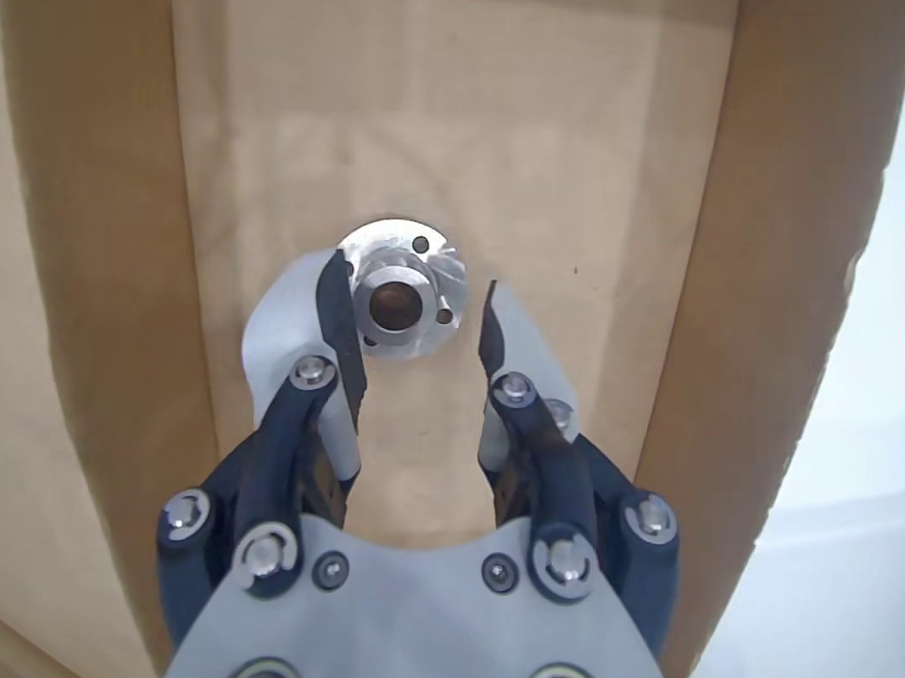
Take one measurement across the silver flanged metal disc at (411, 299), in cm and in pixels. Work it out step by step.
Physical size ≈ 5.5 cm
Endpoints: (392, 218), (424, 355)
Apparent size = sqrt((424 - 392)^2 + (355 - 218)^2) = 141 px
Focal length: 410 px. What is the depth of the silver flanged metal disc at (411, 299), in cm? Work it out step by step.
Depth = focal length * physical size / apparent size = 410 * 5.5 / 141 = 16.0 cm
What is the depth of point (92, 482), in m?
0.109
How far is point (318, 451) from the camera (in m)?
0.084
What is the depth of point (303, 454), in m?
0.078
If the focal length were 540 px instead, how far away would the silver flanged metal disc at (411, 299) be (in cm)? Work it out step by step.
Depth = focal length * physical size / apparent size = 540 * 5.5 / 141 = 21.1 cm
